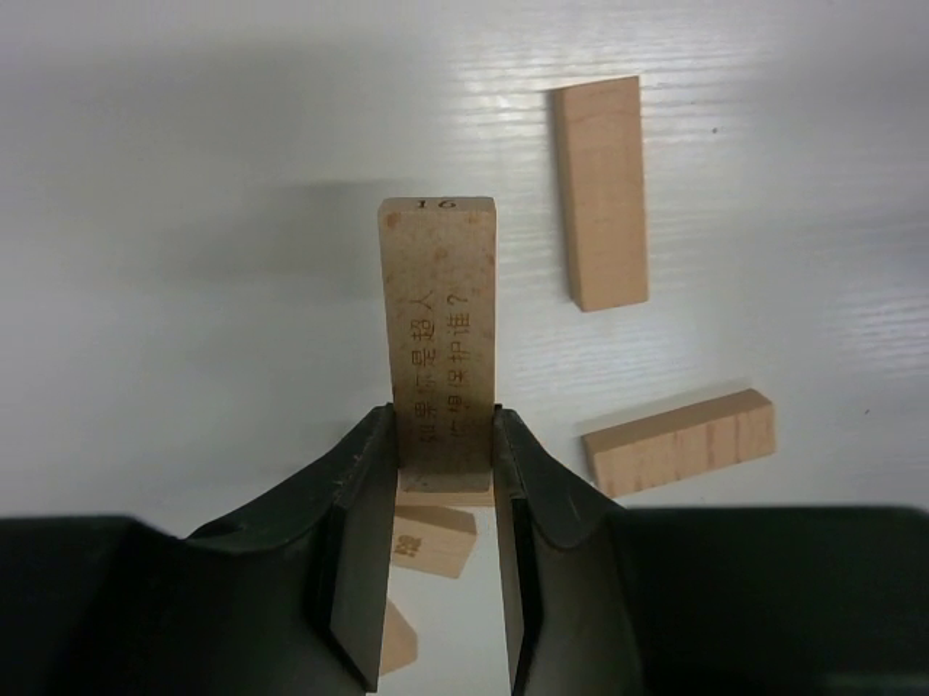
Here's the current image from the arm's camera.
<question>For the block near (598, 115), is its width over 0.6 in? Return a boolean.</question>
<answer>true</answer>
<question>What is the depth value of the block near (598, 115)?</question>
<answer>18.0 cm</answer>
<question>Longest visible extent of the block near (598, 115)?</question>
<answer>7.4 cm</answer>
